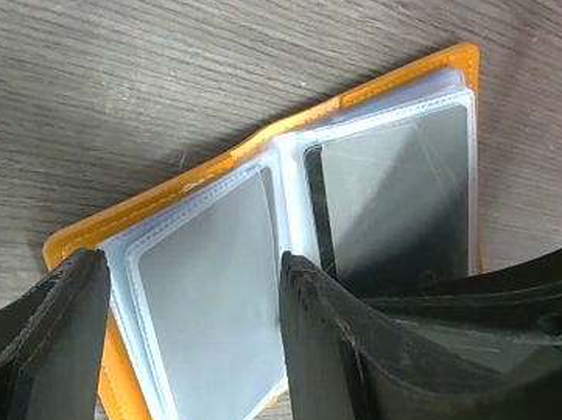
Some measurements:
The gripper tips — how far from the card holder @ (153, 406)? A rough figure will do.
Around 5 cm.
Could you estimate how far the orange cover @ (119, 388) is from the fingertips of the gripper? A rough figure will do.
Around 5 cm.
